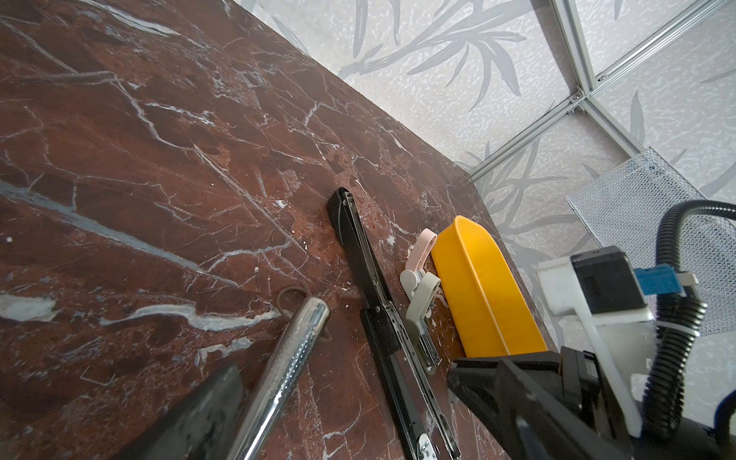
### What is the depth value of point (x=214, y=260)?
approximately 20.4 cm

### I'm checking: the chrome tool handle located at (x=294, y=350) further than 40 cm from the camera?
no

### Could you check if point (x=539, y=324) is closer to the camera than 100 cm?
yes

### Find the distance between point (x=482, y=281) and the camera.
approximately 50.9 cm

